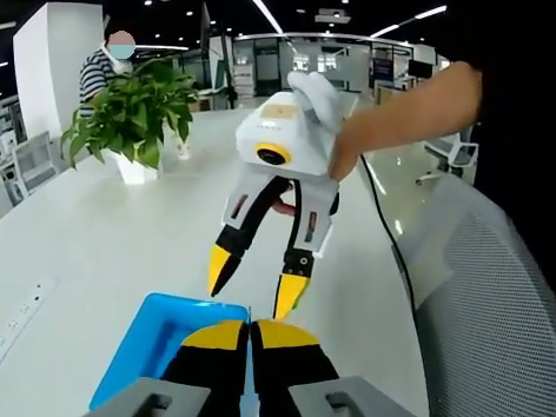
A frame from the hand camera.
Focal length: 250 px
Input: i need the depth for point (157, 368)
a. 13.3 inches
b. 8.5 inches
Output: b. 8.5 inches
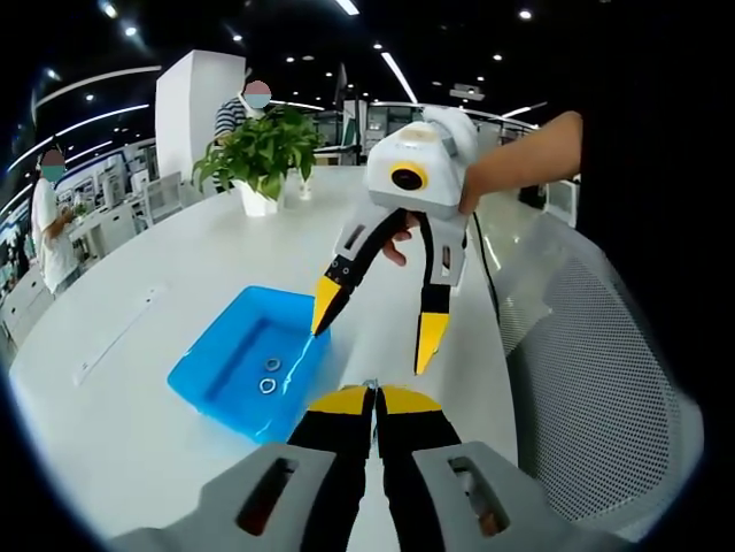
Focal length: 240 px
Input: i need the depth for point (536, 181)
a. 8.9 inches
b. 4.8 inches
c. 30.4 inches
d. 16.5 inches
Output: a. 8.9 inches
